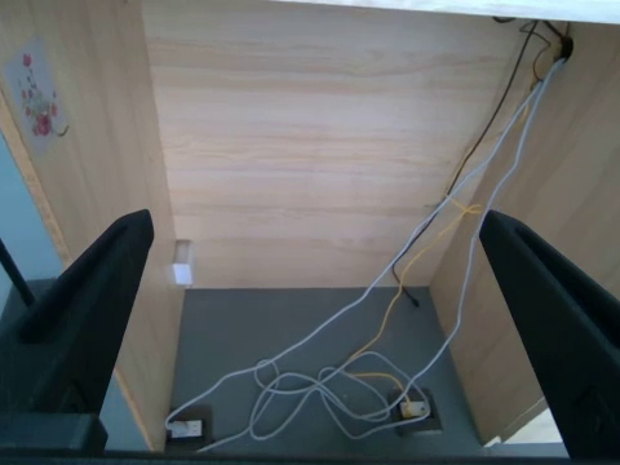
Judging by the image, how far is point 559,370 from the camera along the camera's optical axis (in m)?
0.099

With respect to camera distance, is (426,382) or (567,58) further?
(426,382)

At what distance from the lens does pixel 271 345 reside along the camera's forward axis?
1.092m

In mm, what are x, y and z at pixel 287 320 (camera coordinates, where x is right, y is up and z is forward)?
(-59, -236, 1142)

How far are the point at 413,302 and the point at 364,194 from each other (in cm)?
39.0

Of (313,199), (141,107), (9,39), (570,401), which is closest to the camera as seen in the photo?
(570,401)

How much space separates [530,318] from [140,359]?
669mm

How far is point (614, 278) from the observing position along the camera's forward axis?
2.286ft

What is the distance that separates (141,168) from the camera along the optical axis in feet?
2.228

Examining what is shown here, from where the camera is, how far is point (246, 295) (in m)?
1.177

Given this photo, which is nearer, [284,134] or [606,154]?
[606,154]

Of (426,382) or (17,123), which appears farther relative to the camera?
(426,382)

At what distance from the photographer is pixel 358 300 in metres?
1.203

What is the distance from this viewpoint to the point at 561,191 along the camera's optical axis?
79.5cm

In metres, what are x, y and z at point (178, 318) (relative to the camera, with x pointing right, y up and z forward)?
(-0.323, -0.214, 1.055)

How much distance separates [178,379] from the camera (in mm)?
1009

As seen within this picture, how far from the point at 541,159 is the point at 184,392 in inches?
35.36

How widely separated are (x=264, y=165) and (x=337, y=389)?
560mm

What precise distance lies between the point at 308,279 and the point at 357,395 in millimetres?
327

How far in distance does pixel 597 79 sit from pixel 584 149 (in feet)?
0.360

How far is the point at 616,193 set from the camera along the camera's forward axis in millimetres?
693

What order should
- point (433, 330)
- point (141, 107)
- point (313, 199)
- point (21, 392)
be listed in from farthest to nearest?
point (433, 330) → point (313, 199) → point (141, 107) → point (21, 392)

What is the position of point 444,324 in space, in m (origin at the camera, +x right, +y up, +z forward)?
(0.360, -0.249, 1.179)
